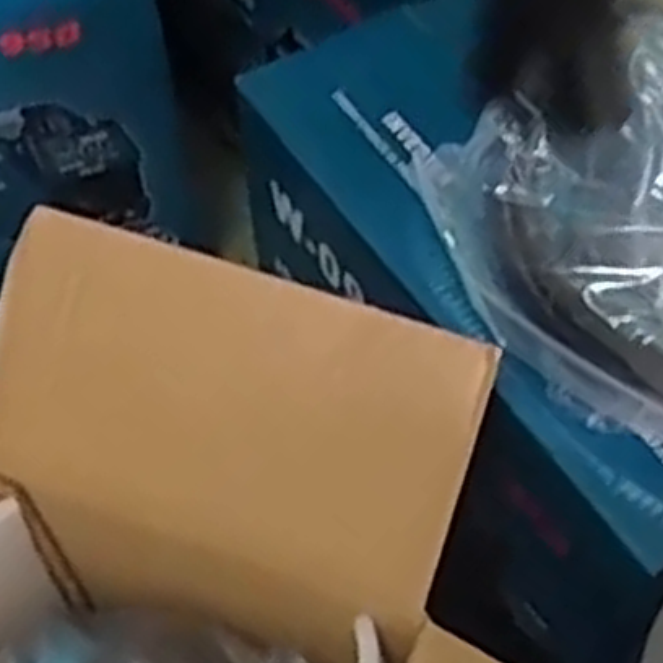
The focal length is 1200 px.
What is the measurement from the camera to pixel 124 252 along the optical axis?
54.4cm

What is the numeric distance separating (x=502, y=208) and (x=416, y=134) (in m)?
0.102

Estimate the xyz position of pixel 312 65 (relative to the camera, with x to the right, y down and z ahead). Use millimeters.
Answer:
(-10, -155, 721)

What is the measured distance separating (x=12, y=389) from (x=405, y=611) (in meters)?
0.203

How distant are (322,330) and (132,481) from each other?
109mm

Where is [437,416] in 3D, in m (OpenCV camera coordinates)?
(0.046, 0.037, 0.513)

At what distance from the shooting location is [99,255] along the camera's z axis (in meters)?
0.545

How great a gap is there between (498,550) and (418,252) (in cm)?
17.6

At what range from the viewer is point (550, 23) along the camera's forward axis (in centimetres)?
42.8

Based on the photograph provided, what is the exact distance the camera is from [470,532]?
0.685m

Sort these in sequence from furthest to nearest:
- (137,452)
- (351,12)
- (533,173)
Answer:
(351,12) → (533,173) → (137,452)

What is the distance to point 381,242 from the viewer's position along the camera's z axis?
0.654 m

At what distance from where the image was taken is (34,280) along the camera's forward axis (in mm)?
553

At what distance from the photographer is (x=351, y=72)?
0.716m

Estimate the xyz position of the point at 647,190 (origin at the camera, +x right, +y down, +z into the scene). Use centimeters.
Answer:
(16.1, -7.2, 60.2)

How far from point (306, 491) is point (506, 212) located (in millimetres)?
187

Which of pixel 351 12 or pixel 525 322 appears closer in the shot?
pixel 525 322

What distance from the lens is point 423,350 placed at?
1.692 feet

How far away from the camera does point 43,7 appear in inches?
33.31

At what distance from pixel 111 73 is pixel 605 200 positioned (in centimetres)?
42.7

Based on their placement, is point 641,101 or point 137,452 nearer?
point 137,452

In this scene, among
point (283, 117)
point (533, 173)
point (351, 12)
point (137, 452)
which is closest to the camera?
point (137, 452)

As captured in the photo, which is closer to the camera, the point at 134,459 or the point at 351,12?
the point at 134,459
